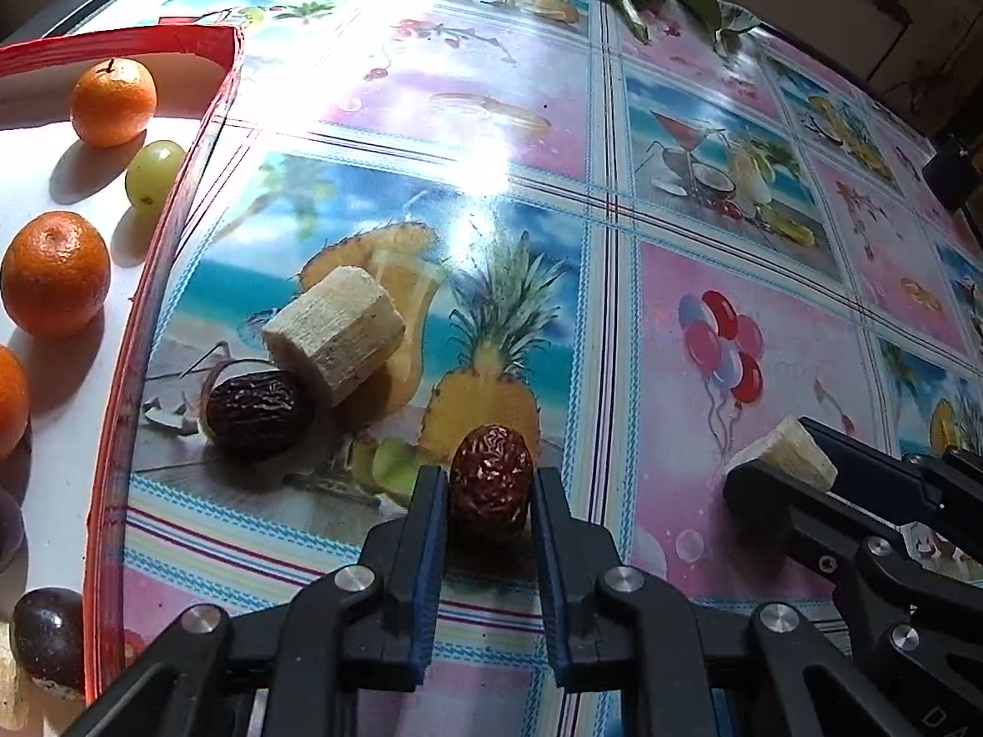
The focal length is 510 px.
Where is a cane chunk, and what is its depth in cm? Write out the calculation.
Location: (334, 330)
Edge pixels: (294, 372), (383, 288)
Span in the image = √((383 - 294)² + (372 - 288)²) = 122 px
Real span ≈ 3.0 cm
Distance = focal length · real span / span in the image = 510 · 3.0 / 122 = 12.5 cm
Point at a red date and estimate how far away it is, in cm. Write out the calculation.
Location: (490, 478)
Edge pixels: (485, 548), (495, 425)
Span in the image = √((495 - 485)² + (548 - 425)²) = 123 px
Real span ≈ 3.0 cm
Distance = focal length · real span / span in the image = 510 · 3.0 / 123 = 12.4 cm
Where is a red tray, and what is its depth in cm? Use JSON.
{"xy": [159, 269], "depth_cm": 12.2}
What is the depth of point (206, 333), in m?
0.135
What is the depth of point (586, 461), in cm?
14.3
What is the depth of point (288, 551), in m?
0.113
